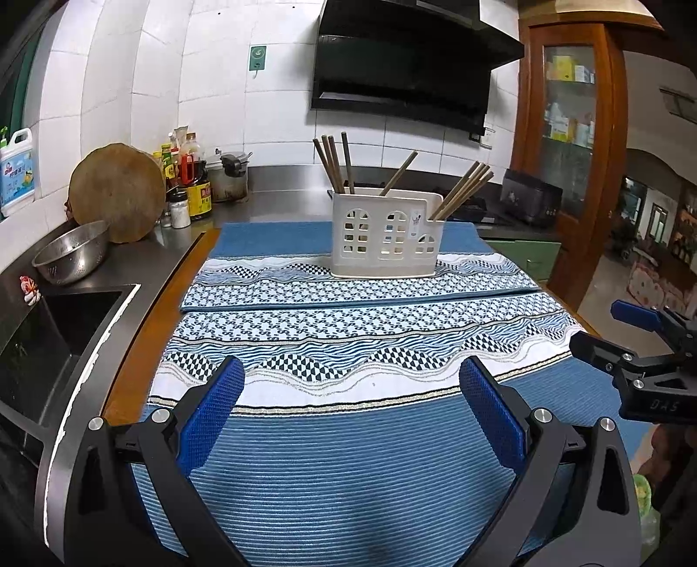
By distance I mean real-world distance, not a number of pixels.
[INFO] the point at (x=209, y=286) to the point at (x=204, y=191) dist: 50.9 cm
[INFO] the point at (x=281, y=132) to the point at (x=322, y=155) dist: 88.0 cm
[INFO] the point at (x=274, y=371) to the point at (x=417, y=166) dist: 126.6 cm
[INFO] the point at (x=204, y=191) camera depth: 73.9 cm
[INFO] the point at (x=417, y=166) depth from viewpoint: 125.3 cm
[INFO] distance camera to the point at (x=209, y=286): 40.4 cm
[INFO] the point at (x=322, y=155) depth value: 35.1 cm
